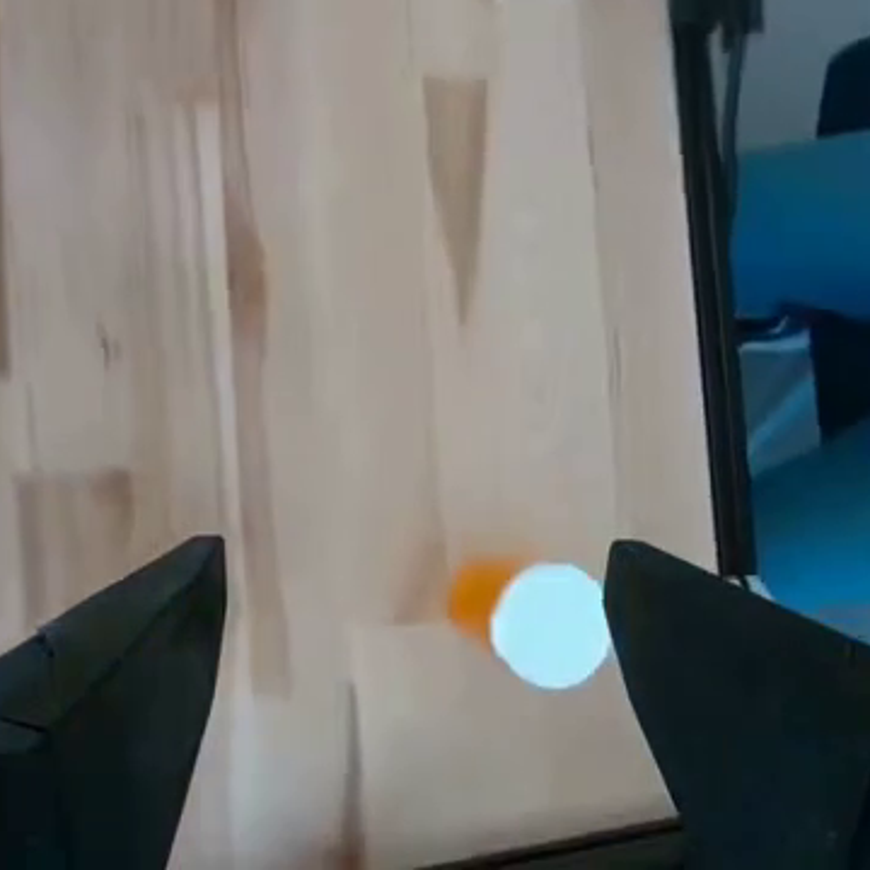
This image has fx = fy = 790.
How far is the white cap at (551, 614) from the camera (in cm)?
30.2
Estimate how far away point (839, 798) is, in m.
0.063
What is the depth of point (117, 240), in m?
0.333
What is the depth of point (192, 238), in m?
0.340
